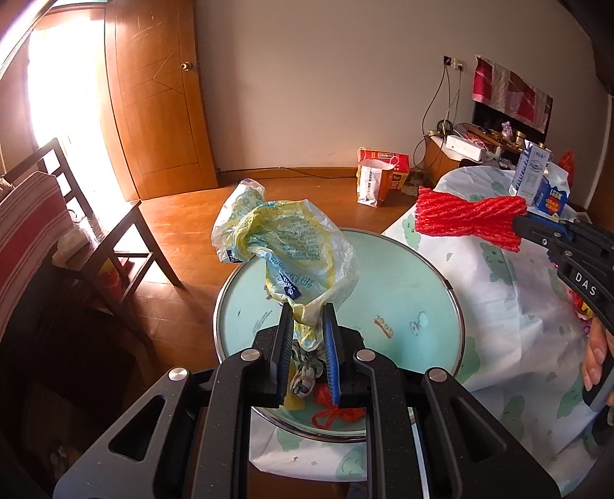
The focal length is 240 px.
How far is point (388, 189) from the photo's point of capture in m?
1.405

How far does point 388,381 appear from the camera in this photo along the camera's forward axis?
6.2 cm

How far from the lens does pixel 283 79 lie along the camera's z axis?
1266mm

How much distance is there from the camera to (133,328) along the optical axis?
2.267 feet

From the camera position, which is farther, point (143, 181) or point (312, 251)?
point (143, 181)

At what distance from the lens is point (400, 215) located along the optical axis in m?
1.381

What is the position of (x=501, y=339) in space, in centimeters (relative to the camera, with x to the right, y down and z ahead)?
(18.5, 8.3, 15.7)

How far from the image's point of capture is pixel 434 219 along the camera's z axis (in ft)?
0.627

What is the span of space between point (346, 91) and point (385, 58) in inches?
15.07

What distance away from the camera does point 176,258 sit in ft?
3.743

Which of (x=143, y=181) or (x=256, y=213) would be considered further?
(x=143, y=181)

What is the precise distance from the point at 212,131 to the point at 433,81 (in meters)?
1.655

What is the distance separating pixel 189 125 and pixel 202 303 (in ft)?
4.032

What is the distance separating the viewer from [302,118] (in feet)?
4.791

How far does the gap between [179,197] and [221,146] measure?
0.514m

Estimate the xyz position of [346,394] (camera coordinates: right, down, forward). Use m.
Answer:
(0.012, 0.044, 0.063)

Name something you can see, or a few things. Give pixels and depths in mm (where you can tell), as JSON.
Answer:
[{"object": "crumpled yellow-and-white plastic bag", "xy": [284, 246], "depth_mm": 142}, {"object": "net", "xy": [467, 219]}, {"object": "patterned wad", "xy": [305, 374], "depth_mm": 315}, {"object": "wooden chair", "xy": [115, 238], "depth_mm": 618}, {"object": "red scrap", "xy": [337, 411]}, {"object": "round light-green basin", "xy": [414, 276], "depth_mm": 246}]

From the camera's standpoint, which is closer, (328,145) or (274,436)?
(274,436)
